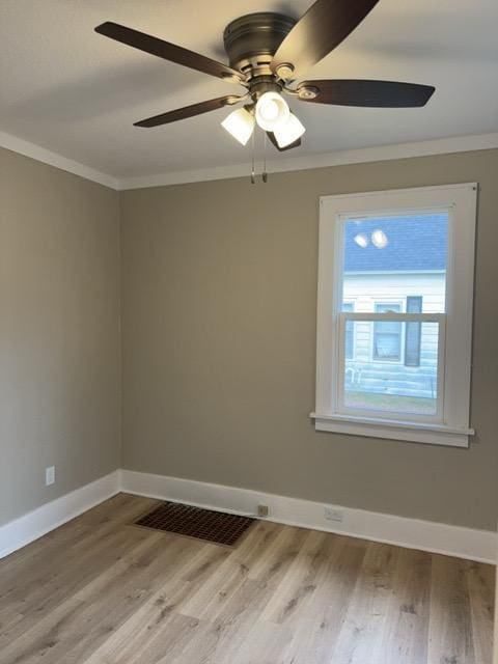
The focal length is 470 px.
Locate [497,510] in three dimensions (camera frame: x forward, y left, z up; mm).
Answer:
(2713, -1429, -1029)

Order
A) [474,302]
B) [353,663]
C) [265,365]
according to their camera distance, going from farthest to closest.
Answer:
[265,365] > [474,302] > [353,663]

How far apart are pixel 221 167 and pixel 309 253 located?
89 centimetres

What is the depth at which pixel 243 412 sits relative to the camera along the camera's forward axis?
10.9 feet

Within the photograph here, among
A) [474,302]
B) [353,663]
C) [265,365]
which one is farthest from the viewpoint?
[265,365]

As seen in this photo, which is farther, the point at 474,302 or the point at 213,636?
the point at 474,302

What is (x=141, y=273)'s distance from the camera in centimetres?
362

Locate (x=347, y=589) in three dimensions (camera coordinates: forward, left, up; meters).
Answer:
(2.48, -0.52, -1.36)

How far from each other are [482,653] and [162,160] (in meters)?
3.19

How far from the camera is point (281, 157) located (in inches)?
121

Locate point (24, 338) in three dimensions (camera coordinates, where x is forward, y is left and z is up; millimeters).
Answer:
(2885, 1373, -41)

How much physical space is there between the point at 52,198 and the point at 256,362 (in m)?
1.72

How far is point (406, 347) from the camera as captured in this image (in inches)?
115

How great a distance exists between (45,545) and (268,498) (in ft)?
4.72

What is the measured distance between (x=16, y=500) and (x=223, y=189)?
95.1 inches

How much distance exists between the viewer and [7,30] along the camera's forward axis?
1.69m

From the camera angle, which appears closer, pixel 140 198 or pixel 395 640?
pixel 395 640

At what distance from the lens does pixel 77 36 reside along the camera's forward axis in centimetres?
172

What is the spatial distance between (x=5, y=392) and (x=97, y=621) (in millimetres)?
1355

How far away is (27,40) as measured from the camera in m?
1.75

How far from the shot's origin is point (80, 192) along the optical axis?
3289mm

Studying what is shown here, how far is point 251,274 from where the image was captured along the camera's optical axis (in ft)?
10.7

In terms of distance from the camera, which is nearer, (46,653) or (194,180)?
(46,653)
